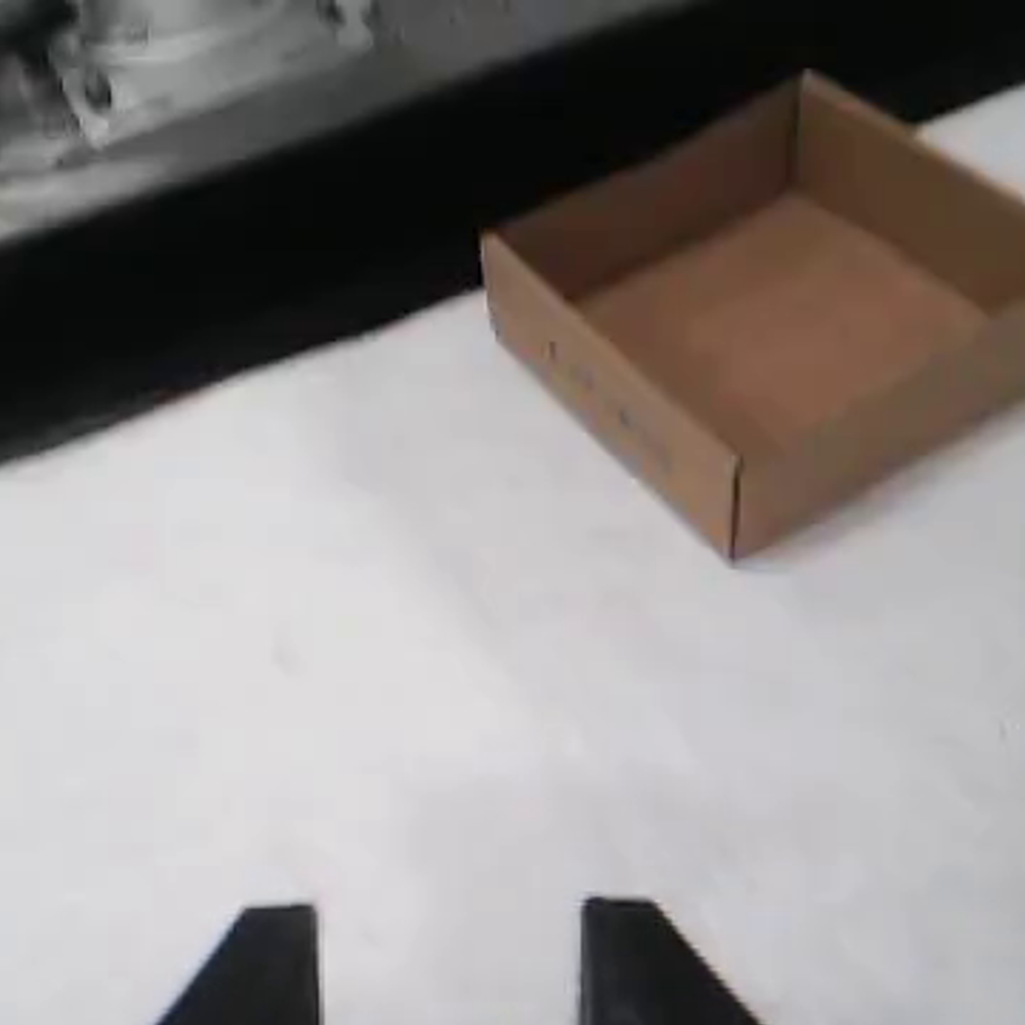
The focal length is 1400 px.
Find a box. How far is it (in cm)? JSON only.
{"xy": [784, 306], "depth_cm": 53.4}
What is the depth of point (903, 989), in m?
0.374
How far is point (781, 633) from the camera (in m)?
0.447
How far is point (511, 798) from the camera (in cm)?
42.7
